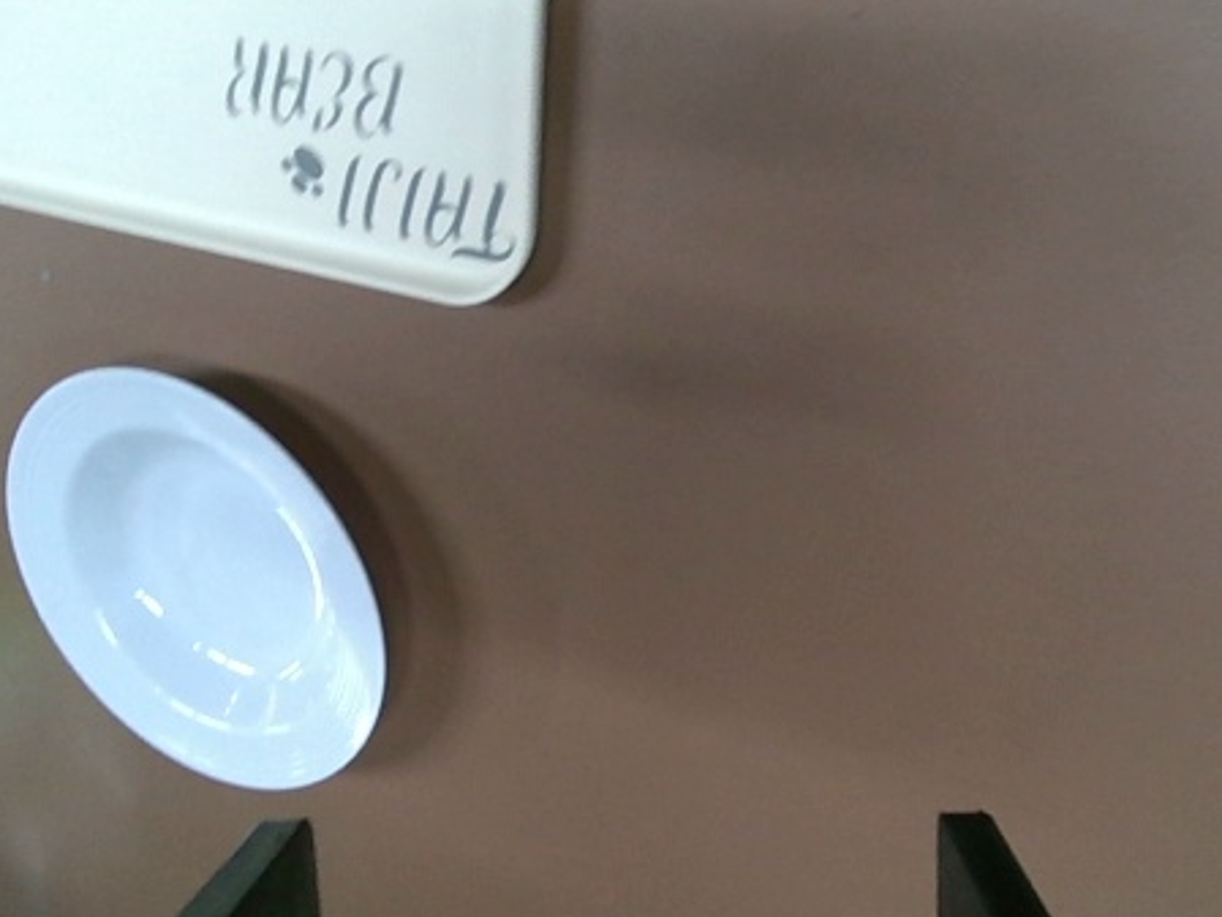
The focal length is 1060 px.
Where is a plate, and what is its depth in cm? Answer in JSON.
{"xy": [194, 578], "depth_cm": 51.7}
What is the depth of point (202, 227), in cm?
44.8
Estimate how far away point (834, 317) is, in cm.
36.4
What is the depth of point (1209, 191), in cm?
30.9
